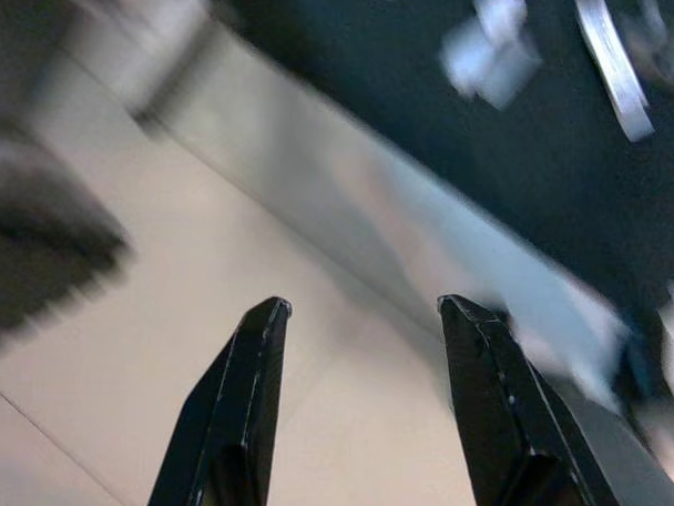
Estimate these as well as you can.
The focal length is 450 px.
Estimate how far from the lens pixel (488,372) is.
Around 0.082 m
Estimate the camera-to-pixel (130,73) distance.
Around 0.759 m
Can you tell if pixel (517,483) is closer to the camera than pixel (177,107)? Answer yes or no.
Yes
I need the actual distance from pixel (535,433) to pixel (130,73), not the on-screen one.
Around 0.857 m
